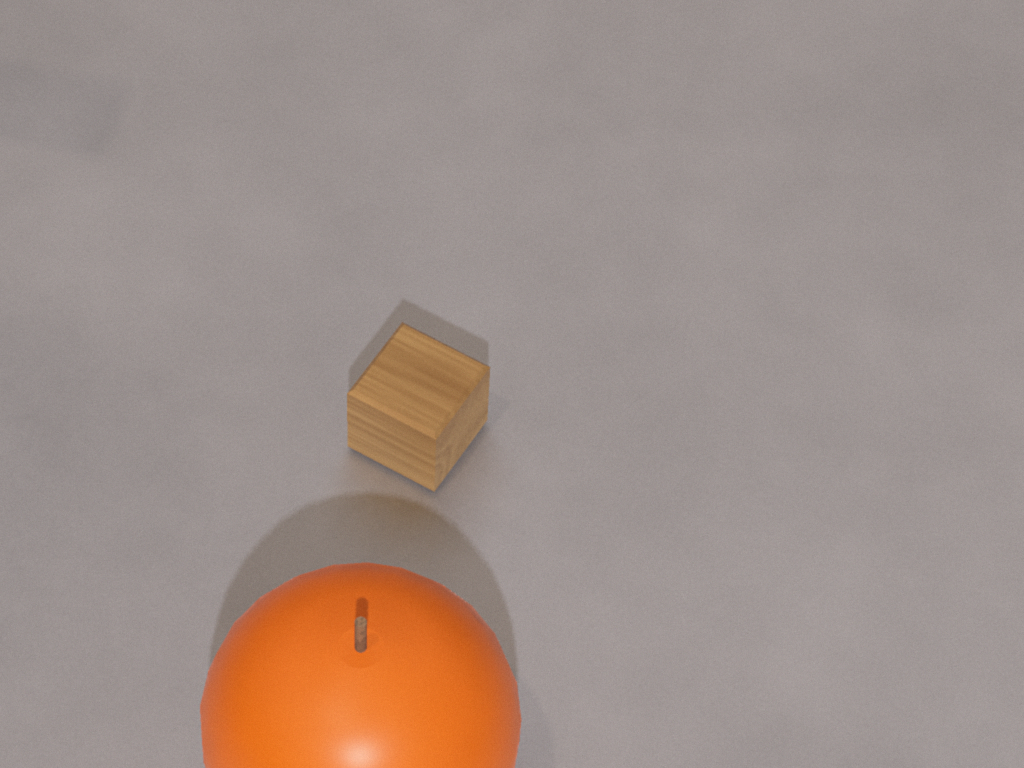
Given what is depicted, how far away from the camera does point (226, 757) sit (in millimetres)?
700

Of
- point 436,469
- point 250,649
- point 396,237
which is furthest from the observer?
point 396,237

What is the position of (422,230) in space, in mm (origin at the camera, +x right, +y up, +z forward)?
(-22, 38, 835)

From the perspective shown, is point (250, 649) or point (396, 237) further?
point (396, 237)

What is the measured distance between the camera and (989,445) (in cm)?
80.5

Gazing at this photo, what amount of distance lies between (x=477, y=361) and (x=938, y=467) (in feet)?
0.368

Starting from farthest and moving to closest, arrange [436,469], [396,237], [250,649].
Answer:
[396,237], [436,469], [250,649]

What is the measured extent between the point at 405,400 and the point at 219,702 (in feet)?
0.337

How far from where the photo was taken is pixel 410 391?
2.555ft

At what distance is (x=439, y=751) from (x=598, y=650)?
0.085 meters

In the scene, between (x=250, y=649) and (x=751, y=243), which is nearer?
(x=250, y=649)

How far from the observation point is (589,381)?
31.95 inches

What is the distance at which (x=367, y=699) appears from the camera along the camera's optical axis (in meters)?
0.690

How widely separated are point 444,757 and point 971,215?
0.230 meters

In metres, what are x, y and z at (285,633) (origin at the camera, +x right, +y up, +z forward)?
(-0.047, -0.051, 0.700)

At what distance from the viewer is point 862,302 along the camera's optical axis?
2.716ft

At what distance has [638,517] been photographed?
31.10 inches

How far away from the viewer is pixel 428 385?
78.0cm

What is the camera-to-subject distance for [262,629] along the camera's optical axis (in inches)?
27.70

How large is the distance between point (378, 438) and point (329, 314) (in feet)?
0.152

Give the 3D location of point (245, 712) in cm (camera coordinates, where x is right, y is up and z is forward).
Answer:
(-5.4, -6.7, 69.7)

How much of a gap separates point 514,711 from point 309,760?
0.048m
